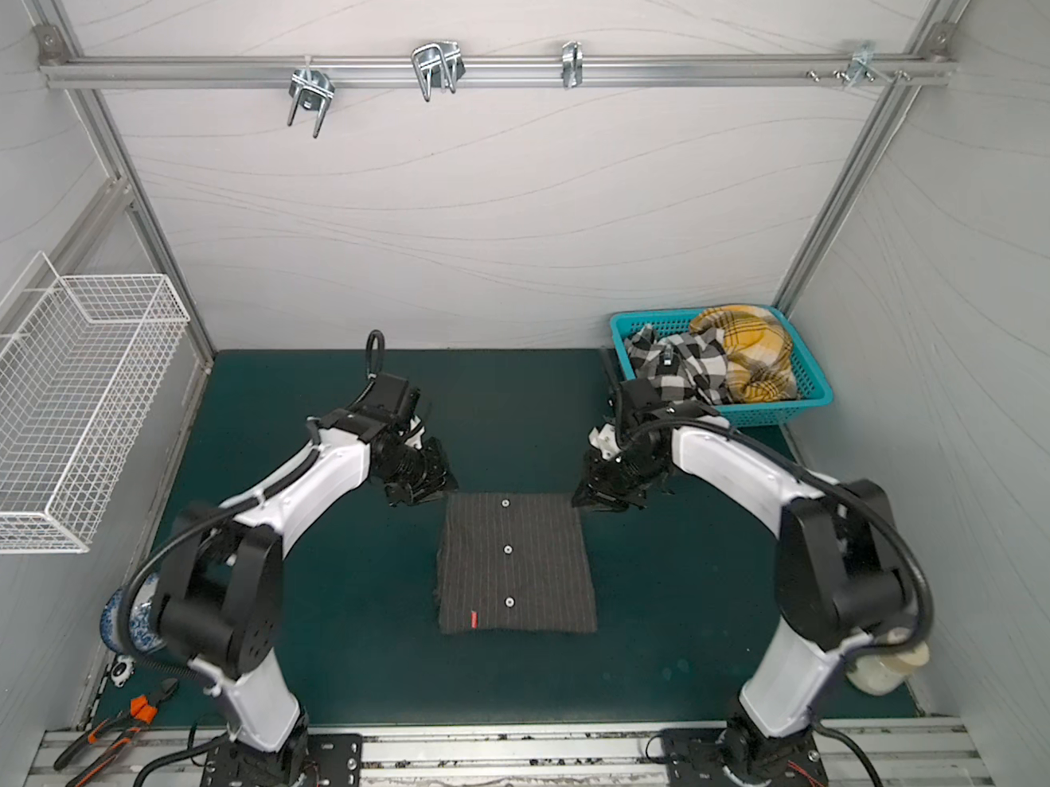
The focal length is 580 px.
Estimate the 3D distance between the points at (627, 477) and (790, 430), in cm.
57.9
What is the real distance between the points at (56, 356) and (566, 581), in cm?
77.9
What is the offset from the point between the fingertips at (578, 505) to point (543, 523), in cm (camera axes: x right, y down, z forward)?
-5.0, 3.6, 4.0
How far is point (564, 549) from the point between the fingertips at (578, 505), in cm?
7.3
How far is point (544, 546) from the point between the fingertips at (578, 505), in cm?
8.4
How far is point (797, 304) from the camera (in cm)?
115.8
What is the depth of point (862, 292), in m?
0.961
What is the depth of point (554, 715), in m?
0.791
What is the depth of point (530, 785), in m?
0.740
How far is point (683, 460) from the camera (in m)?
0.667
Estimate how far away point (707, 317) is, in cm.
116.6
